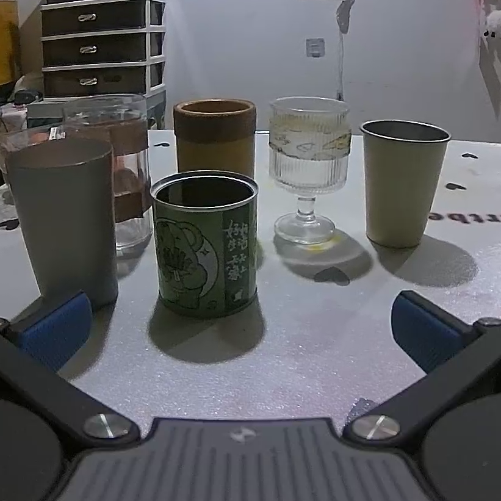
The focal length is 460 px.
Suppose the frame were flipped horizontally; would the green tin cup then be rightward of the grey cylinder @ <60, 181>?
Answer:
no
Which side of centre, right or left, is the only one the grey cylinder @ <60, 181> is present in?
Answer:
left
